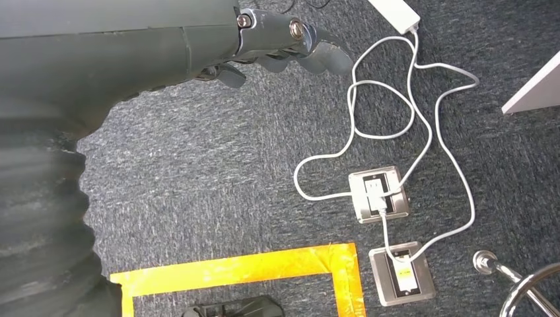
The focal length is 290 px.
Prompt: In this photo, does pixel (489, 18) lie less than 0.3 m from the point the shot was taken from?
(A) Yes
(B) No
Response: (B) No

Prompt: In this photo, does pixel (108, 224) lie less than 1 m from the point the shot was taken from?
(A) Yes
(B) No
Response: (A) Yes

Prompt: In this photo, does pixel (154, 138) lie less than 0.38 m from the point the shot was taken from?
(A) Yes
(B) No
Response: (B) No

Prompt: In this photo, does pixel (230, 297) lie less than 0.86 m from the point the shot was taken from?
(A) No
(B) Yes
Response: (B) Yes

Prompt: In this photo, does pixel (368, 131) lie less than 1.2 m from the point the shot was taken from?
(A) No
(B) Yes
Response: (B) Yes

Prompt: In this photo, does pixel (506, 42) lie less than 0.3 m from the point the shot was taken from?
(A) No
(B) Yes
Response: (A) No

